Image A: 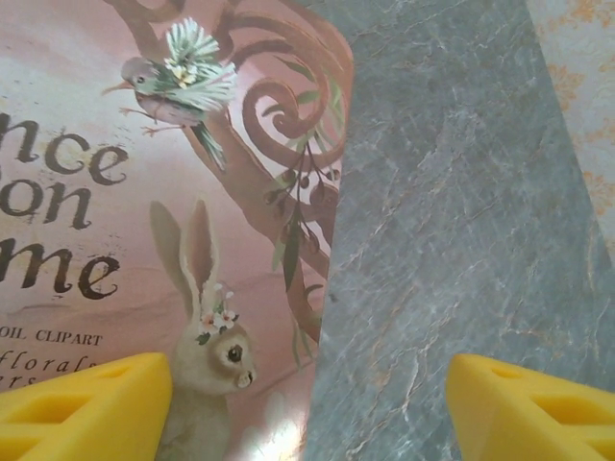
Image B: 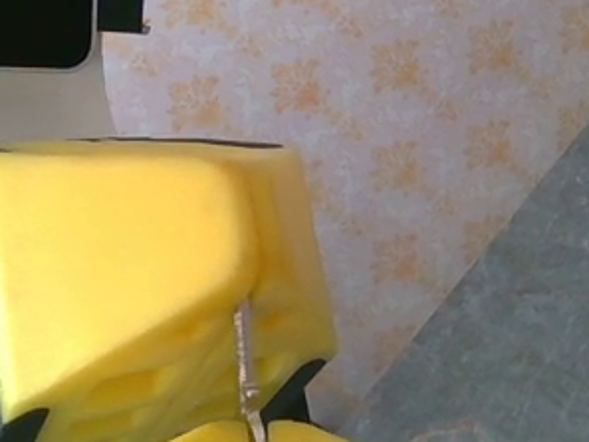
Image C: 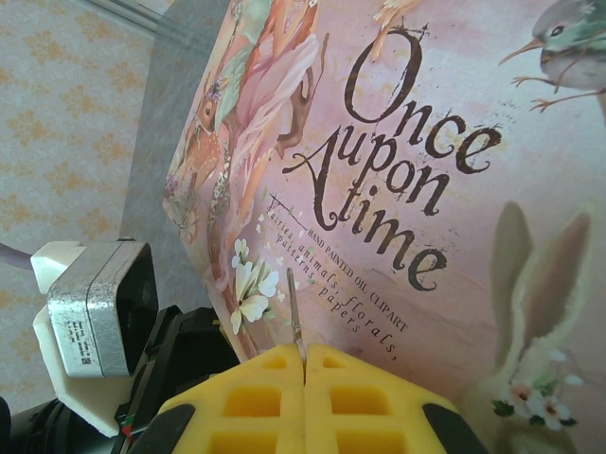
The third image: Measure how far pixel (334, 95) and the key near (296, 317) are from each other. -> 7.2 cm
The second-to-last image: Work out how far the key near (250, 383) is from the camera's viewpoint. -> 10.6 cm
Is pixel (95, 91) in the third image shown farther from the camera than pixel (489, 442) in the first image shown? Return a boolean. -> true
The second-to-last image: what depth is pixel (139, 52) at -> 66.6 cm
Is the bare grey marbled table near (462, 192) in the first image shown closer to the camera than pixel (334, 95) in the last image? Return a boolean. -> false
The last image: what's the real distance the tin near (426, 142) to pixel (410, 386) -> 5.5 cm
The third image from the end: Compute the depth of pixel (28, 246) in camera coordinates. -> 8.7 cm
